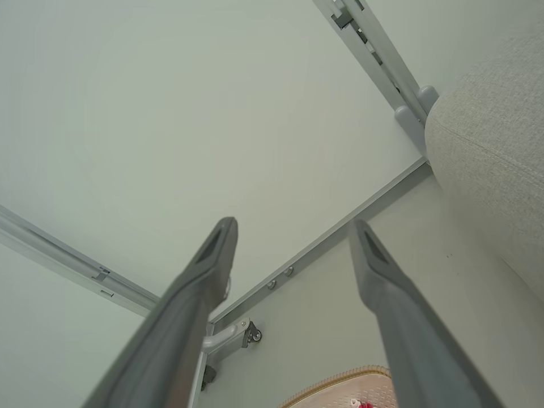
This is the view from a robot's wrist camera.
Of the two, the spot at (148, 24) and the spot at (65, 306), the one nearest the camera is the spot at (148, 24).
Between the spot at (137, 206) and the spot at (147, 290), the more distant from the lens is the spot at (147, 290).
The difference in camera distance, the spot at (204, 210) minus the spot at (252, 76), is seventeen centimetres.
The estimated depth of the spot at (130, 69) from the camera is sixty centimetres.
The distance of the spot at (252, 76) from the spot at (148, 24) is about twenty-three centimetres.
Going straight from the spot at (130, 69) to the spot at (204, 210) covers thirty-eight centimetres.
